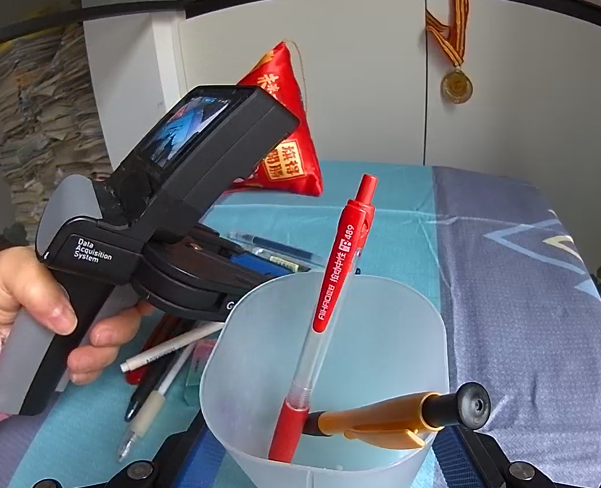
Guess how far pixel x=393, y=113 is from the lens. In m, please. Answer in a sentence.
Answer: I'd say 0.656 m.
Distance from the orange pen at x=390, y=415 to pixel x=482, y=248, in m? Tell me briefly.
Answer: Just about 0.266 m.
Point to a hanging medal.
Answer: x=456, y=85
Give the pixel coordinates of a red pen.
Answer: x=328, y=305
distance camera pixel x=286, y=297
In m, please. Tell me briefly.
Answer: 0.122 m from the camera.
